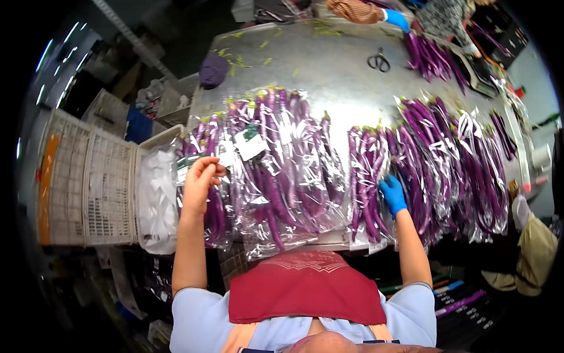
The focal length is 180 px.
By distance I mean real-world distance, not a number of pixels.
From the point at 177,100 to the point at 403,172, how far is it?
6.660ft

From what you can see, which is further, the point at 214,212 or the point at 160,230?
the point at 160,230

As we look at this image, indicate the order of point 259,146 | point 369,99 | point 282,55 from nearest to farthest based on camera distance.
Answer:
point 259,146 → point 369,99 → point 282,55

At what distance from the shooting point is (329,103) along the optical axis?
1.929ft

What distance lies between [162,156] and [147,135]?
2.215 ft

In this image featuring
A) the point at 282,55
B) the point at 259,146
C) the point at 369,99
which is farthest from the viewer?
the point at 282,55

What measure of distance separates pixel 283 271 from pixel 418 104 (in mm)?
626

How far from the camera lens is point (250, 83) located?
0.669 metres

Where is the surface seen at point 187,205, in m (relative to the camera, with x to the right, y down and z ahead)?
(-0.190, 0.054, 0.291)

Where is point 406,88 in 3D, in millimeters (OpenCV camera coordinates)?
(487, -369, 573)

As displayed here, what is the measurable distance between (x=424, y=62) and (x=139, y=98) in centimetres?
237.1

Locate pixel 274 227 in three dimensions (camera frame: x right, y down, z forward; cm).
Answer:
(-3.8, 11.8, 40.6)

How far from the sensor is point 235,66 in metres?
0.663

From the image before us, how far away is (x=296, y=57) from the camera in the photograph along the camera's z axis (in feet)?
2.102

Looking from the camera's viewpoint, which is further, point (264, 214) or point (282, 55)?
point (282, 55)

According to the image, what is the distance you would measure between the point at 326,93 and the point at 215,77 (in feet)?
1.534

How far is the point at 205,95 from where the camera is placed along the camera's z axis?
0.676 m

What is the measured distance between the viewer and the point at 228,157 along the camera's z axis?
1.520 ft

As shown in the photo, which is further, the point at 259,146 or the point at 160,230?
the point at 160,230

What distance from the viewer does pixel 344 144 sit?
544 mm

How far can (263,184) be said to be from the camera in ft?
1.412

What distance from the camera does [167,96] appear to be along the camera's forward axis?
1392 millimetres

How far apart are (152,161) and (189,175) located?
650mm
